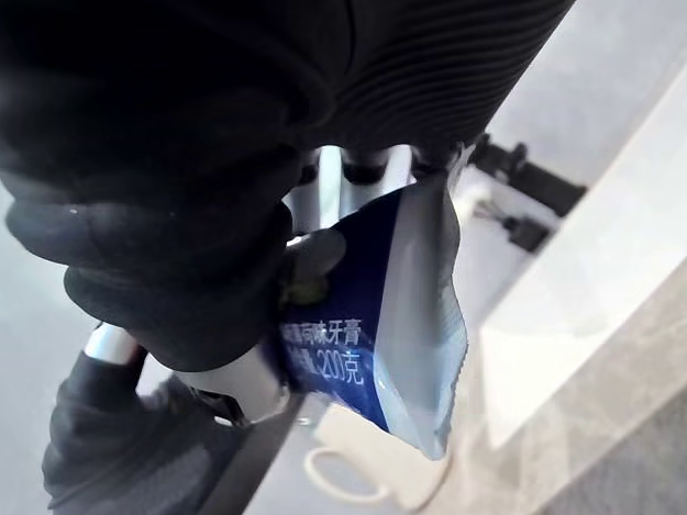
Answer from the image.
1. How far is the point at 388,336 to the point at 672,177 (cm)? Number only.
50.3
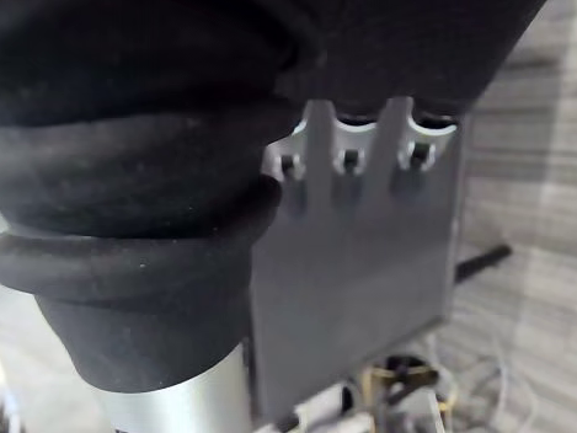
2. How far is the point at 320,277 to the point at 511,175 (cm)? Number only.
46.2
